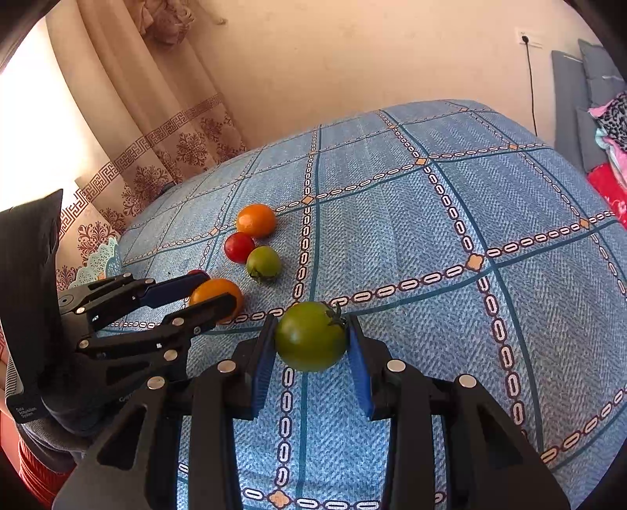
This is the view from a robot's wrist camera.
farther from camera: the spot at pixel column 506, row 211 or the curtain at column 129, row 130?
The curtain at column 129, row 130 is deeper.
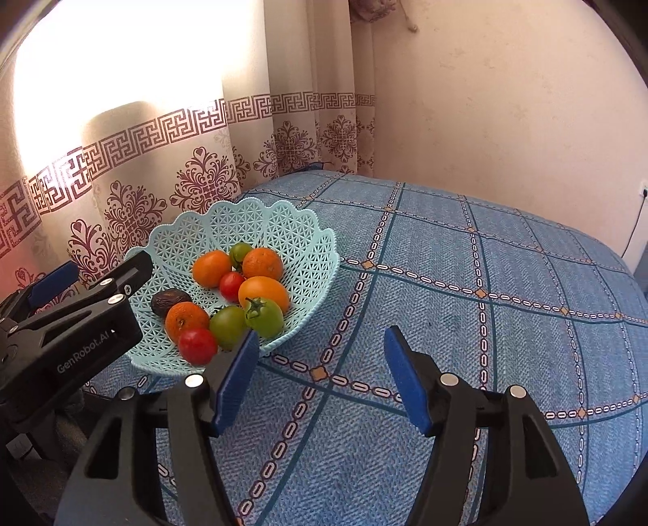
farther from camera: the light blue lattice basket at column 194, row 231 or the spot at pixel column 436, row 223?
The spot at pixel column 436, row 223 is deeper.
